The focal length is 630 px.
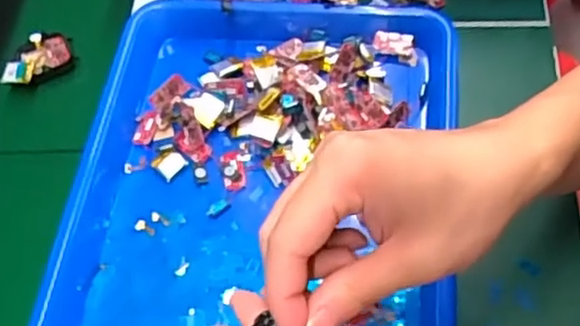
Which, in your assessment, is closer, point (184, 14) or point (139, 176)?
point (139, 176)

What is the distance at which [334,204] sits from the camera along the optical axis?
0.245m

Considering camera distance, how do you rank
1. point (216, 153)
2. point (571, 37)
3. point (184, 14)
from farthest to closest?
point (571, 37) → point (184, 14) → point (216, 153)

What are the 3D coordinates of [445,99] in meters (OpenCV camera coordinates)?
(0.118, -0.049, 0.478)

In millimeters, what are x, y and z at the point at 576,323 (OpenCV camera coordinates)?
(177, 99, 370)

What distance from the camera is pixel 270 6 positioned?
19.74 inches

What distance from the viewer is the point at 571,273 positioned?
0.380 meters

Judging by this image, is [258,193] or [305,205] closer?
[305,205]

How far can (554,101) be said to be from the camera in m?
0.309

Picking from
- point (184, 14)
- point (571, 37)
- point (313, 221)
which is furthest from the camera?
point (571, 37)

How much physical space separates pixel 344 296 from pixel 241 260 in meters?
0.165

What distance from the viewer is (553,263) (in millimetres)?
383

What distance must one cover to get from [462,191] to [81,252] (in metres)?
0.279

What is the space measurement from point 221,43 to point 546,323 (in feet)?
1.058

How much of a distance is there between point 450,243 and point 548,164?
0.211 ft

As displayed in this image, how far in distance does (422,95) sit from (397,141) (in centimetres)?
22.5

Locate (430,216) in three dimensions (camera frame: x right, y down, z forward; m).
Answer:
(0.056, 0.021, 0.250)

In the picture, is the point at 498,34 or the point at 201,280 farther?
the point at 498,34

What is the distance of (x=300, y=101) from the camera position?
0.456 meters

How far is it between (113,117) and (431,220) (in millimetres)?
312

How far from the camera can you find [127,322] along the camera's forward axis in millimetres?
402

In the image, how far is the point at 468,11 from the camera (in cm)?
50.9

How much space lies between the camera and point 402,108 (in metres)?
0.448
